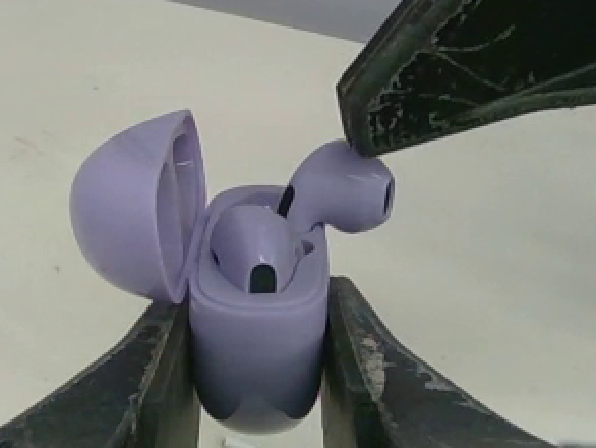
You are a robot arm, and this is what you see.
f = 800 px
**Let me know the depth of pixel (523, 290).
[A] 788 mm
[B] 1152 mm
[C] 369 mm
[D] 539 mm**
[D]

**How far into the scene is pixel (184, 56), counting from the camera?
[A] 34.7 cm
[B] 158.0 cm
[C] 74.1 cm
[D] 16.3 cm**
[C]

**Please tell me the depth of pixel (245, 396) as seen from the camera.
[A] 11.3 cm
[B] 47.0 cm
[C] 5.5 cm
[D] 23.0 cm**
[A]

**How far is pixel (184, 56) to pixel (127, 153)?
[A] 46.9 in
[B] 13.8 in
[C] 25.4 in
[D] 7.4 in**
[C]

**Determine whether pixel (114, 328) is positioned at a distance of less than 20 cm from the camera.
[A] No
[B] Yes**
[A]

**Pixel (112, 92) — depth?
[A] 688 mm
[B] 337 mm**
[A]

